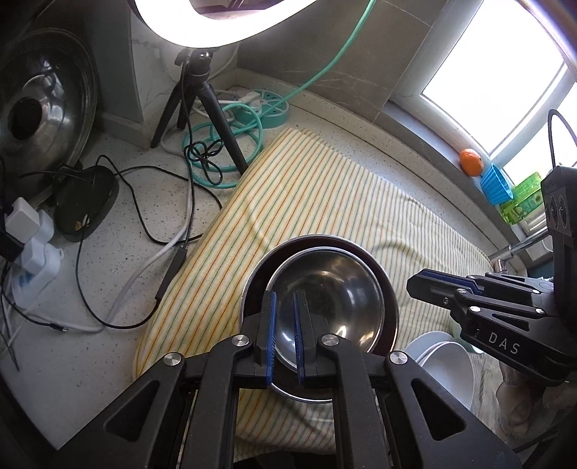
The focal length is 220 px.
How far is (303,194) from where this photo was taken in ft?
0.970

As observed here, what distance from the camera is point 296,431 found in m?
0.174

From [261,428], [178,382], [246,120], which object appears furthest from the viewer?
[246,120]

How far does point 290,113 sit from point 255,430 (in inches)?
21.44

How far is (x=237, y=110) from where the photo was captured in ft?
1.184

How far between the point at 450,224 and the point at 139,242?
61.6cm

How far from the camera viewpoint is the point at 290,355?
15.4cm

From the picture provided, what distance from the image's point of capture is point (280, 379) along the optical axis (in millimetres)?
139

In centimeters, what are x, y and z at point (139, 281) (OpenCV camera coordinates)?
(-17.7, 5.1, 22.7)

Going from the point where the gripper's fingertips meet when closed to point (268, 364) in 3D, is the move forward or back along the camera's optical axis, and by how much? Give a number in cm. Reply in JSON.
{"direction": "back", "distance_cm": 6.0}

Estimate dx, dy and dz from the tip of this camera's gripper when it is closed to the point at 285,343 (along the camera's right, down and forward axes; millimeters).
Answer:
(1, 46, 29)

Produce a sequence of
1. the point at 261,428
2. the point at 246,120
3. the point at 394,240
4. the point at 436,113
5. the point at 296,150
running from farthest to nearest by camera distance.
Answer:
the point at 436,113 → the point at 246,120 → the point at 296,150 → the point at 394,240 → the point at 261,428

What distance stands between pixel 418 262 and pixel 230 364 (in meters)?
0.325

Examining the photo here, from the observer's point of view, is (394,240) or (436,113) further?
(436,113)

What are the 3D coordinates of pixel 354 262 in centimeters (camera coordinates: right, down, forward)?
(6.1, 1.9, 18.5)

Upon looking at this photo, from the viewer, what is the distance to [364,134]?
440 millimetres

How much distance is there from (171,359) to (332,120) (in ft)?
1.696

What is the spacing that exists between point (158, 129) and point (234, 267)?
0.244 meters

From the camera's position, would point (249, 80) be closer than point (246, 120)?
No

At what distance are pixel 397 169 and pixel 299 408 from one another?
490mm

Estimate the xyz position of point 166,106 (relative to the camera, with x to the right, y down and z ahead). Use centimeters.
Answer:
(-15.9, -18.0, 22.8)

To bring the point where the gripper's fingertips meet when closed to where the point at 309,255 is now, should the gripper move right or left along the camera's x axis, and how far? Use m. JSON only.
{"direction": "right", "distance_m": 0.021}

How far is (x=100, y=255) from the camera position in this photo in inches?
8.75

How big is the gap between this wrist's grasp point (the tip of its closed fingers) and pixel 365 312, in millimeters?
91

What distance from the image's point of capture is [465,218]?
0.460 metres

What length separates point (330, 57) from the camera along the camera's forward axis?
0.329 metres

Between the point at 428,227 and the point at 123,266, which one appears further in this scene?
the point at 428,227
